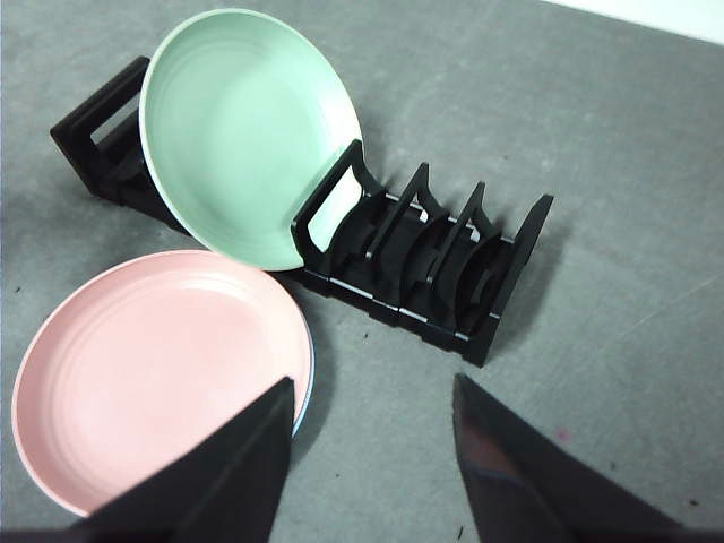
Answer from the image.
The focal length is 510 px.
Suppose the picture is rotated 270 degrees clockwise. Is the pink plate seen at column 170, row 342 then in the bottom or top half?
bottom

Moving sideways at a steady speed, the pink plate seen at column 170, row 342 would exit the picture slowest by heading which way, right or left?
right

